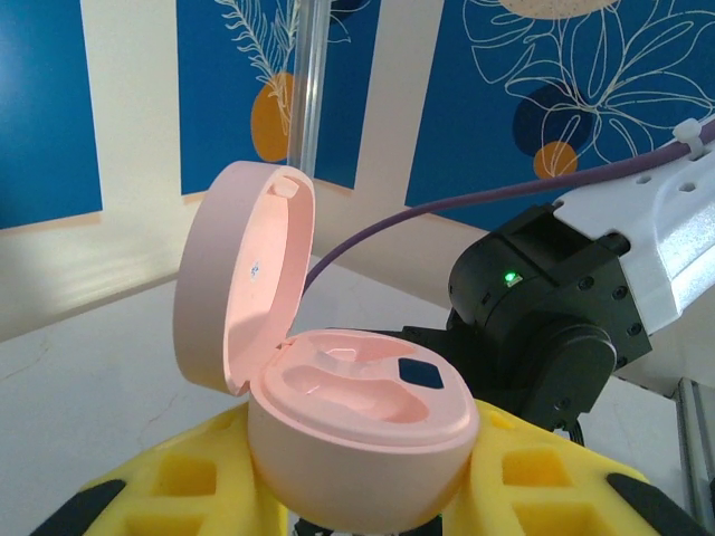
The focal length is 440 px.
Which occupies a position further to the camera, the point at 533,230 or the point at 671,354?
the point at 671,354

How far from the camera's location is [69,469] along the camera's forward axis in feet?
1.229

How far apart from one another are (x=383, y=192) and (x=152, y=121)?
40.4 centimetres

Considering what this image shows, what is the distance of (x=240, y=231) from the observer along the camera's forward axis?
0.085 m

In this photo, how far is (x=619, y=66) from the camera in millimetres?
583

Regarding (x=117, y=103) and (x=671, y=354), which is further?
(x=671, y=354)

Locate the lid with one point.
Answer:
(240, 285)

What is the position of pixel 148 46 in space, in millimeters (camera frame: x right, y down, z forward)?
(-273, -284, 563)

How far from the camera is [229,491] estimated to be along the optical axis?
0.061 metres

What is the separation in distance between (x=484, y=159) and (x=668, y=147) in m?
0.527

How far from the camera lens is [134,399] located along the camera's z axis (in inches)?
17.98

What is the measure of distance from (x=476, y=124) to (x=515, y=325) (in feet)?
1.954

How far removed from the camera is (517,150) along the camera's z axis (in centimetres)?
68.0

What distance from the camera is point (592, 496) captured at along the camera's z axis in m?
0.057

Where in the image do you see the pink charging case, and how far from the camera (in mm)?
(363,430), 64 mm

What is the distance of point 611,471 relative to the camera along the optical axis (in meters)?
0.062

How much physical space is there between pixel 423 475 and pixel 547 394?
0.129m

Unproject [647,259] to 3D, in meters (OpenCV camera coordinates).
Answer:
(0.114, -0.002, 0.172)

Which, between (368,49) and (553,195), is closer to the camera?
(553,195)
